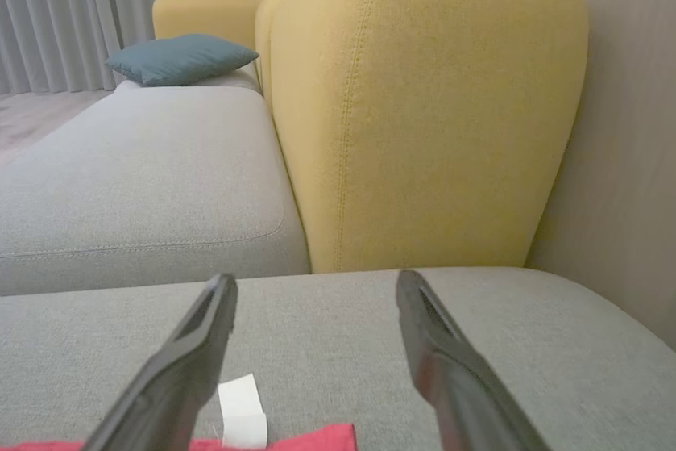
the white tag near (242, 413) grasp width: 2.6 cm
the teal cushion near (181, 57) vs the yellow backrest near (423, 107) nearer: the yellow backrest
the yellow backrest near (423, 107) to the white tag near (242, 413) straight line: 35.1 cm
